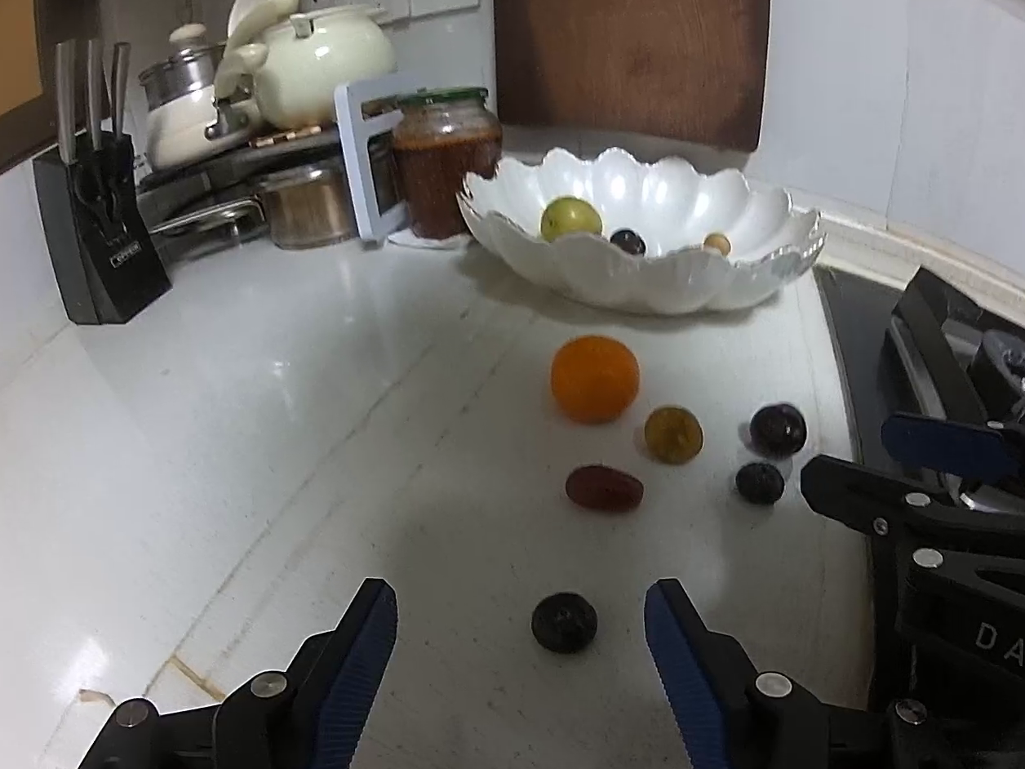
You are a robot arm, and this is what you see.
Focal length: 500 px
Query: To swap the red-brown date and the dark plum, which way should someone at the camera slide the dark plum, right or left?
Result: left
Query: If y increases upward from the bottom of the image, is the y of the jar minus the y of the dark plum positive or negative?
Result: positive
Query: A caption banner slides in from one edge of the photo. From which edge, bottom or top, must it come to cover the jar before the yellow-brown fruit located at x=673, y=435?
Result: top
Query: Which way should the gripper drift, left or right, to bump into the yellow-brown fruit located at x=673, y=435?
Result: right
Query: A speaker who always confuses left and right asks for 'the left one' of the jar and the dark plum in this picture. Which do they actually want, the dark plum or the jar?
Result: the dark plum
Query: Tap the jar on its left side, camera view. Does the jar end up farther or closer, relative to the red-brown date?
Result: closer
